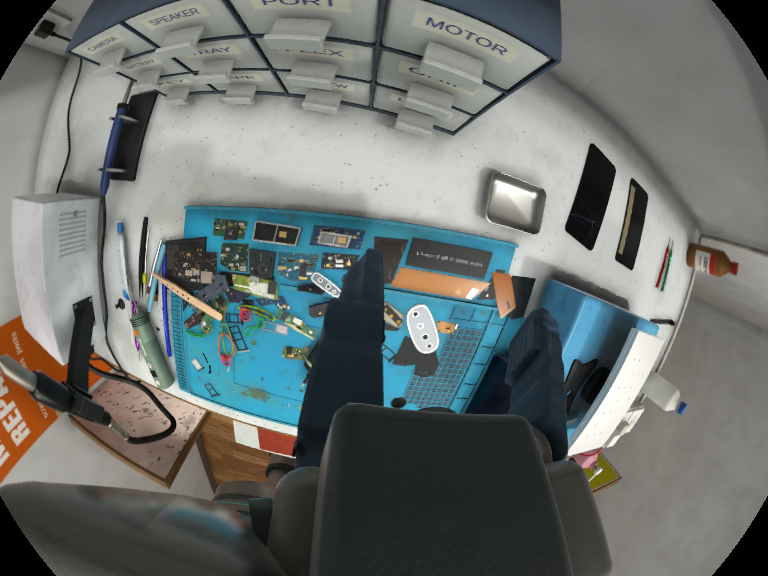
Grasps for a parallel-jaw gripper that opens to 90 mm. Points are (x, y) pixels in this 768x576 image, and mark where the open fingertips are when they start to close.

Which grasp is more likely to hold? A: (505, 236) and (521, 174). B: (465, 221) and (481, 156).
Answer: A

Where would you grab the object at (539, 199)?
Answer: [[507, 237], [518, 172]]

